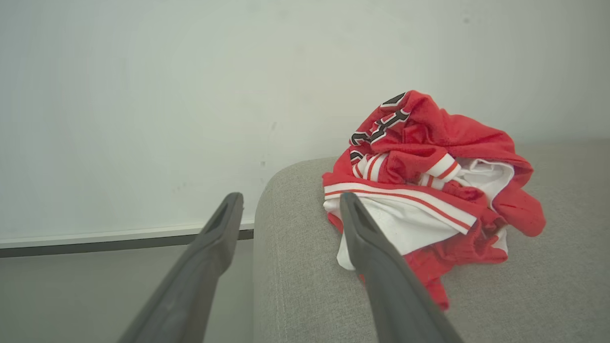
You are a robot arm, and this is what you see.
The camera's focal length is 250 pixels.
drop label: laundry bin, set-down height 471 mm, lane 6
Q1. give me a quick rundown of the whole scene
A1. A crumpled red and white garment is lying on a grey fabric surface next to a pale wall. Two dark gripper fingers reach in from the bottom edge, and the floor shows at lower left.

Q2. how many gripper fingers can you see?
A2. Two gripper fingers are visible.

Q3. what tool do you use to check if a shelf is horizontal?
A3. A spirit level

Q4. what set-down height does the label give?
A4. 471 mm

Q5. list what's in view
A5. A crumpled red and white garment with black lettering, a grey upholstered surface, a pale wall, a grey floor and two dark gripper fingers.

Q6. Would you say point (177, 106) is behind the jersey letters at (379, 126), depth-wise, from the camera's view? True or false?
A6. True

